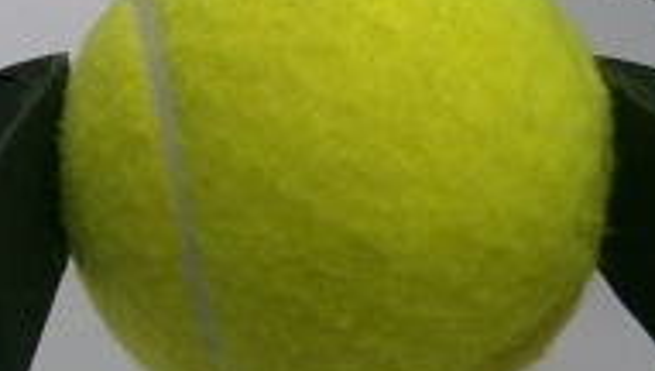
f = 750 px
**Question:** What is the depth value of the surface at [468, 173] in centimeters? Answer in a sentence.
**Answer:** The surface at [468, 173] lies at roughly 6.3 cm from the camera.

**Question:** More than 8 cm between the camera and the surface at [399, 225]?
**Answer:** no

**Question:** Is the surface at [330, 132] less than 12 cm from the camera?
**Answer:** yes

